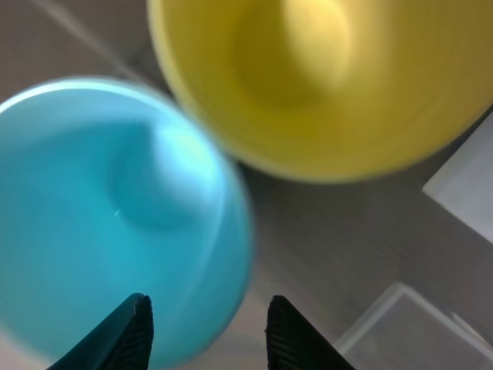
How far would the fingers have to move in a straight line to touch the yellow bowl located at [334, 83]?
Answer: 11.9 cm.
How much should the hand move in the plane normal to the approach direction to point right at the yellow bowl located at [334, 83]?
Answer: Right: 5.6 cm, then up: 4.9 cm.
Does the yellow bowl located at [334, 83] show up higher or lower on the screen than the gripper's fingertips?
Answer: Higher.
